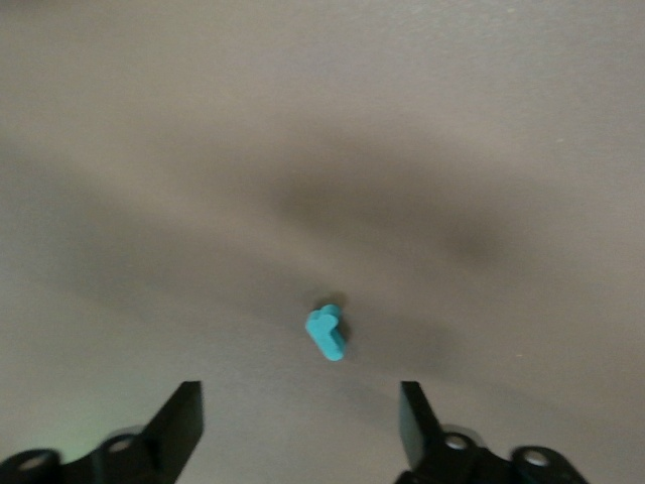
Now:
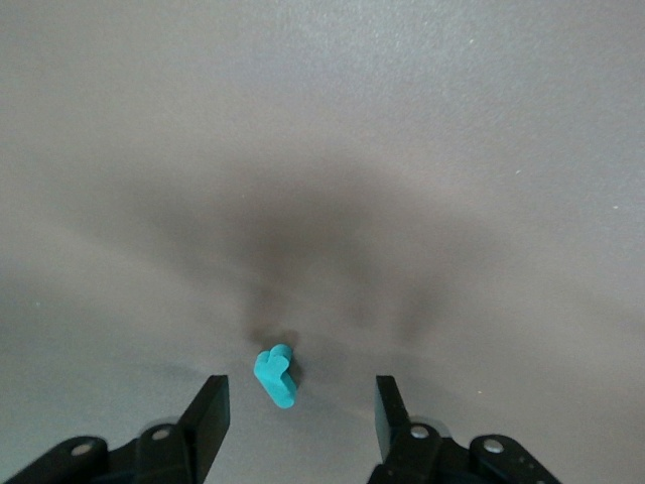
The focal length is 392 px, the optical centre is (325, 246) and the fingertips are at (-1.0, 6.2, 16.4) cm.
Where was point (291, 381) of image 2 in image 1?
[339, 337]
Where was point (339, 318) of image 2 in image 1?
[384, 282]
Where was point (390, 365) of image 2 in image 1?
[435, 329]
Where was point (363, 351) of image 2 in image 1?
[410, 315]
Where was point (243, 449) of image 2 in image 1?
[299, 394]
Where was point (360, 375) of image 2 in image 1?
[405, 336]
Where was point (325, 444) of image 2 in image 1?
[371, 395]
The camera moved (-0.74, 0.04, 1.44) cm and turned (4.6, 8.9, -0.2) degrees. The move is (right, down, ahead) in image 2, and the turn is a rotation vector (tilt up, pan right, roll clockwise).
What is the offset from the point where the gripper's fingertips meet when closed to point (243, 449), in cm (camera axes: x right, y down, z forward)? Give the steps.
Match in image 1: (299, 394)
Lens distortion: small
With the camera's turn undone = (299, 394) rotated by (-4.6, -8.9, 0.2) degrees = (234, 435)
Disparity in y = 435 - 449 = -14 px
Pixels from centre = 435 - 246 = 189 px
Depth = (focal length * move down - pixels from centre * move ahead) / disparity = (392 * 0.04 - 189 * 1.44) / (-14) = (15.68 - 272.16) / (-14) = -256.48 / (-14) = 18.3 cm
Right of the camera = (x - centre x) * depth / focal length = (243 - 325) * 18.3 / 392 = -3.8 cm
Down from the camera = (y - centre y) * depth / focal length = (449 - 246) * 18.3 / 392 = 9.5 cm
From the fingertips = (right, down, depth) - fingertips = (-3.8, 9.5, 18.3) - (-1.0, 6.2, 16.4) = (-2.8, 3.3, 1.9) cm
If I closed now, would that point be between the fingertips? no
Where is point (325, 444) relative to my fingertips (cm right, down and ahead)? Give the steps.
Match in image 1: (371, 395)
Lens distortion: small
With the camera's turn undone = (371, 395) rotated by (-4.6, -8.9, 0.2) degrees = (310, 431)
Disparity in x = 310 - 325 = -15 px
Pixels from centre = 310 - 325 = -15 px
Depth = (focal length * move right - pixels from centre * move ahead) / disparity = (392 * (-0.74) - (-15) * 1.44) / (-15) = (-290.08 - (-21.6)) / (-15) = -268.48 / (-15) = 17.9 cm
Right of the camera = (x - centre x) * depth / focal length = (325 - 325) * 17.9 / 392 = 0.0 cm
Down from the camera = (y - centre y) * depth / focal length = (444 - 246) * 17.9 / 392 = 9.0 cm
From the fingertips = (right, down, depth) - fingertips = (0.0, 9.0, 17.9) - (-1.0, 6.2, 16.4) = (1.0, 2.8, 1.5) cm
If I closed now, would that point be between the fingertips? no
